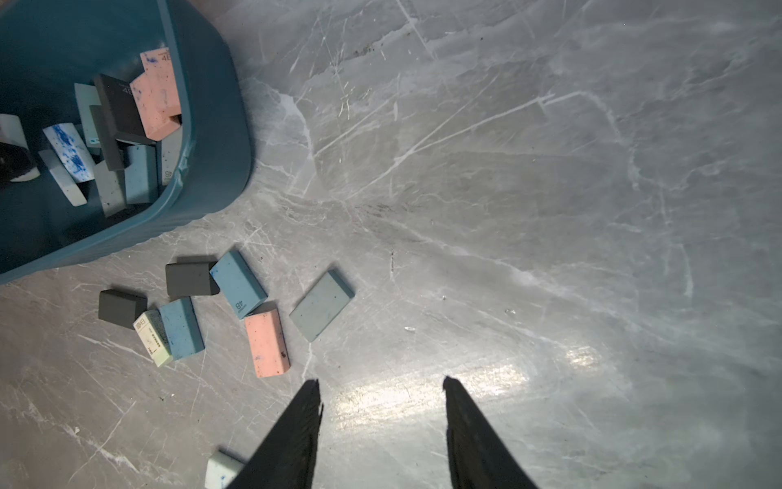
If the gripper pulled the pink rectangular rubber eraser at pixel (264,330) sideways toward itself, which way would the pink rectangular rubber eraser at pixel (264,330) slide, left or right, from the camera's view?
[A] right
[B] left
A
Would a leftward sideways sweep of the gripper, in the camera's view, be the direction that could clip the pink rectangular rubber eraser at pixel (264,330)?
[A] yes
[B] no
A
